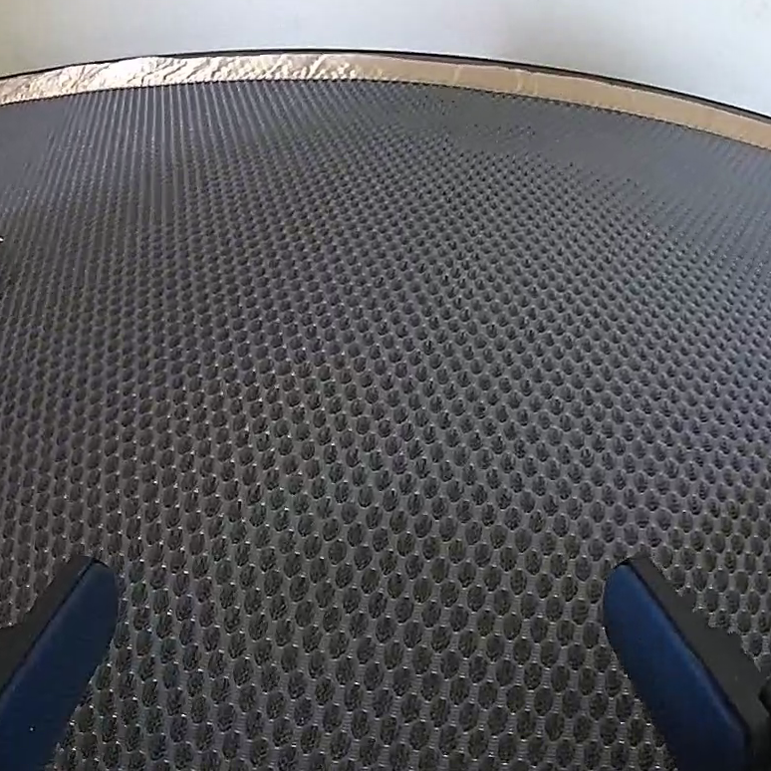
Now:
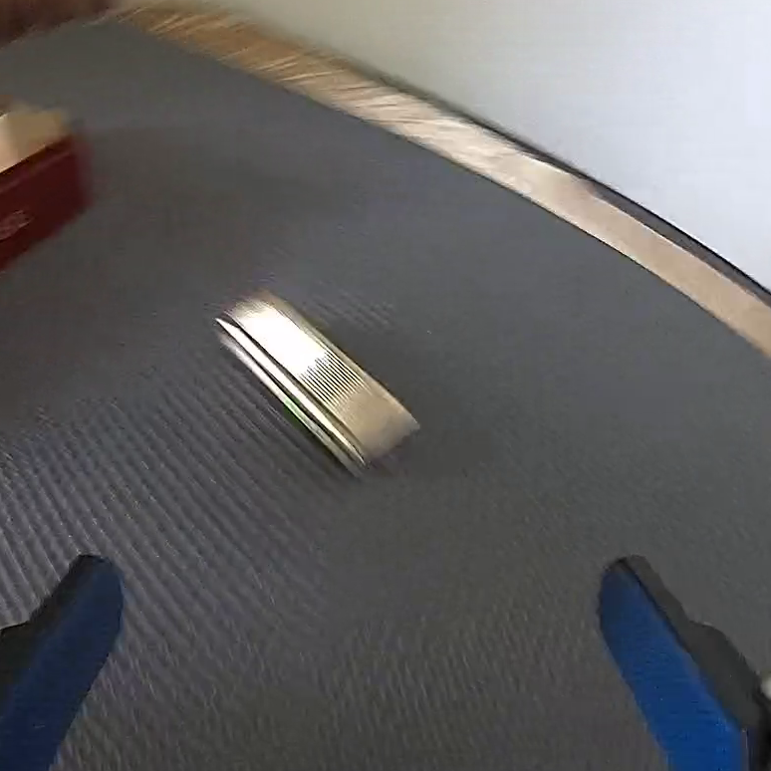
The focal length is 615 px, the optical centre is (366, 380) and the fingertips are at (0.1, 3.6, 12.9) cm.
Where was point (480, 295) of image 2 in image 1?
[85, 163]
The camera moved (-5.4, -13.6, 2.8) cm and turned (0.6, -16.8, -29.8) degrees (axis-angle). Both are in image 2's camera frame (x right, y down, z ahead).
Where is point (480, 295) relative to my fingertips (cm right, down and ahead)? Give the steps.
Same point in image 1: (85, 163)
Lens distortion: too large to triangulate
Estimated depth ≈ 36.2 cm
Right of the camera = (x − centre x) × depth / focal length = (480 − 366) × 36.2 / 615 = 6.7 cm
Down from the camera = (y − centre y) × depth / focal length = (295 − 380) × 36.2 / 615 = -5.0 cm
From the fingertips = (right, down, depth) − fingertips = (6.7, -5.0, 36.2) − (0.1, 3.6, 12.9) = (6.6, -8.6, 23.3) cm
Between the fingers? no
